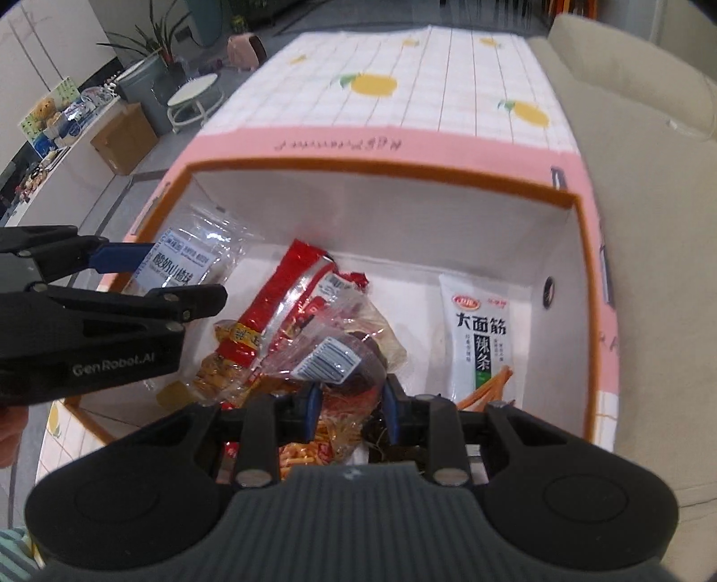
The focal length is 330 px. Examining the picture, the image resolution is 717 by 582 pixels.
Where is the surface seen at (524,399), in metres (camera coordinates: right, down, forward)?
(0.126, 0.071, 0.217)

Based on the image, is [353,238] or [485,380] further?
[353,238]

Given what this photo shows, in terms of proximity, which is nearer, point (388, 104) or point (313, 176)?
point (313, 176)

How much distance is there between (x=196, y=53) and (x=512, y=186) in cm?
265.3

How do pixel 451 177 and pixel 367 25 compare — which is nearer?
pixel 451 177

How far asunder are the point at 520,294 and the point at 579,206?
10.9cm

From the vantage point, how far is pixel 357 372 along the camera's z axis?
12.1cm

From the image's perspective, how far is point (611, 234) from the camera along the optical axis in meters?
0.283

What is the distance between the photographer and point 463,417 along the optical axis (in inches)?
3.41

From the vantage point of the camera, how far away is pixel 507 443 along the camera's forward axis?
0.217ft

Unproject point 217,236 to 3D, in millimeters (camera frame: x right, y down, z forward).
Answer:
(-80, -39, 184)

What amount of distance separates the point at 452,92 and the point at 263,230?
357 mm

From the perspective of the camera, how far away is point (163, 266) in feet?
0.571

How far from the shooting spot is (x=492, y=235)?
0.219 m

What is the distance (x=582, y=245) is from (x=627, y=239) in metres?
0.217

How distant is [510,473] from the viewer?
5.5cm

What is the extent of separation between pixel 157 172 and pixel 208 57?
4.671ft

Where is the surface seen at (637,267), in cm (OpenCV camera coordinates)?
(30.0, -3.8, 25.9)

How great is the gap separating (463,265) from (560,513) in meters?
0.234

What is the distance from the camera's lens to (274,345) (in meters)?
0.234

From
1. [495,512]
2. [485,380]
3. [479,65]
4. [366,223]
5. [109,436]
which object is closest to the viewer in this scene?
[495,512]

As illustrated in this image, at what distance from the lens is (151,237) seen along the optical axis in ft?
0.715

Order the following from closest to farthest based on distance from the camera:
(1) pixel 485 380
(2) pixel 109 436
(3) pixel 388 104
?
(2) pixel 109 436, (1) pixel 485 380, (3) pixel 388 104
